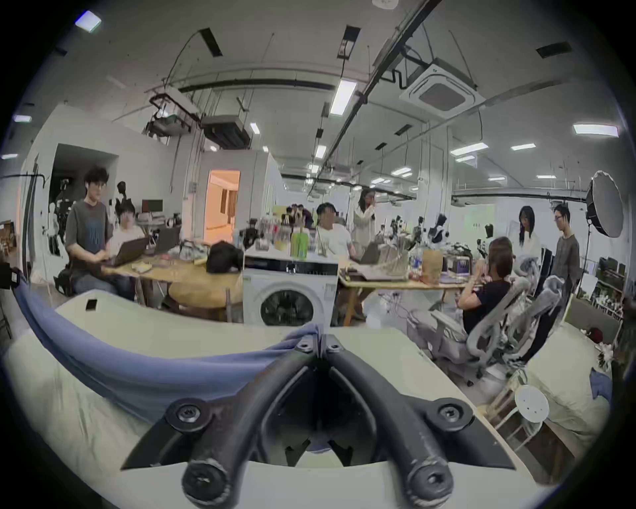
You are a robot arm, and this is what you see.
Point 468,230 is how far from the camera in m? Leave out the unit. 3.74
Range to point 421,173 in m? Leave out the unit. 5.55
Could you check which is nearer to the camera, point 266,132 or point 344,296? point 344,296
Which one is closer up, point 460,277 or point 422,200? point 460,277
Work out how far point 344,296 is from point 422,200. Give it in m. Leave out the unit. 5.85
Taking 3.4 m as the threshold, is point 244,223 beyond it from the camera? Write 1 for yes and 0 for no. 1
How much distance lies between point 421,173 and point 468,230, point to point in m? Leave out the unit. 2.87
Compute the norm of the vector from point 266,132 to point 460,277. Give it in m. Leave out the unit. 8.18
